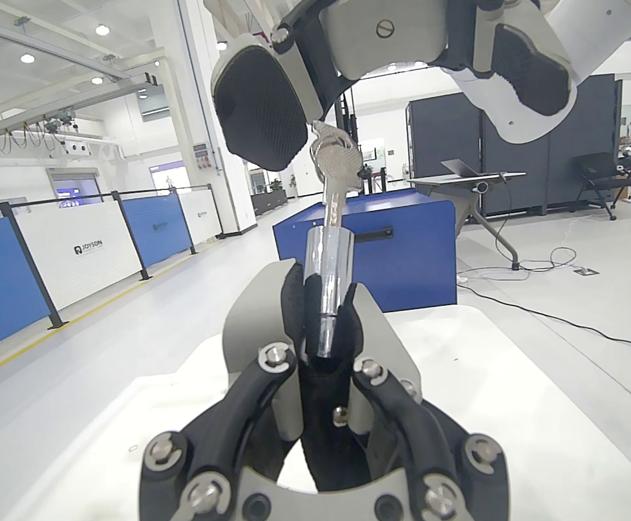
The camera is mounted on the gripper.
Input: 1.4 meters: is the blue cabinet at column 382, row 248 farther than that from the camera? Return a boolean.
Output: False
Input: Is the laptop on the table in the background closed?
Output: No, it's open.
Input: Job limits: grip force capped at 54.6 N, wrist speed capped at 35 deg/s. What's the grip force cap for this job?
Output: 54.6 N
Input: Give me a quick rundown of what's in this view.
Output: A gripper with black and grey fingers holds a shiny metal cylinder with a key sticking out of its top, while another gripper reaches in from above near the key. Below them is a white surface, with a blue box-like unit just behind. The background is a bright indoor space with barrier panels, a table with a laptop, and cables on the floor.
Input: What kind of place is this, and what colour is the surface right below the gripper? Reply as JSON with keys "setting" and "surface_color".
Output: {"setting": "large indoor lab or workshop", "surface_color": "white"}
